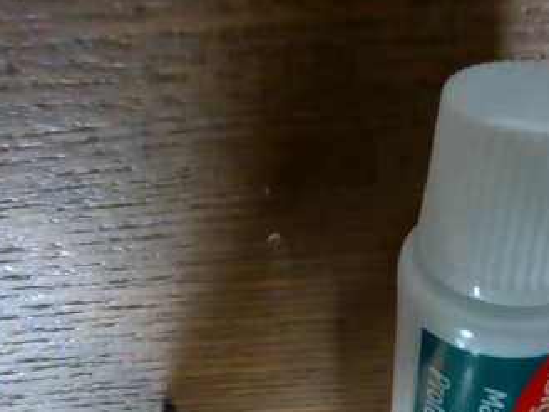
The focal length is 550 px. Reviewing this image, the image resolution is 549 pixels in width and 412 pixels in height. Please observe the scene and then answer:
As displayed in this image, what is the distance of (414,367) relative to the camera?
57 mm

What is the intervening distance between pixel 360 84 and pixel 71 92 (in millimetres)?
32

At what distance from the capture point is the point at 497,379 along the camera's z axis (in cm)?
5.1

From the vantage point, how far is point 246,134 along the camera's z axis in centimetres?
6.6

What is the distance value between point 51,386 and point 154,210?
43 millimetres

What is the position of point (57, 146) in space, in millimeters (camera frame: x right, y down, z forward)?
(-25, -7, 70)

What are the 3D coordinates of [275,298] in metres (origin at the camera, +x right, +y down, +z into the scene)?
(0.000, 0.014, 0.079)

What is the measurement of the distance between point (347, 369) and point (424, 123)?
4.3 centimetres

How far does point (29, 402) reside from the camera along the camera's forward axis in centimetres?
9.8

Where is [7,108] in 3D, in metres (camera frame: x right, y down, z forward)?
(-0.030, -0.011, 0.068)

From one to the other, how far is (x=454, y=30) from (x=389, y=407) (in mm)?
63

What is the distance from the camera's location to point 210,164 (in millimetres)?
69

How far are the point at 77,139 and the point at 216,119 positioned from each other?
17mm

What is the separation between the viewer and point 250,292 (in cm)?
7.9

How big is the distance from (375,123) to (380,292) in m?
0.026

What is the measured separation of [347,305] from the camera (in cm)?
7.8

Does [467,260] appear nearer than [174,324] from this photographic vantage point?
Yes

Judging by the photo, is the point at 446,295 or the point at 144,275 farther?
the point at 144,275

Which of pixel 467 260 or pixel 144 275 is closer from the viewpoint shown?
pixel 467 260

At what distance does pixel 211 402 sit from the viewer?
94 millimetres

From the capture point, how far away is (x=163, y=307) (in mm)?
82
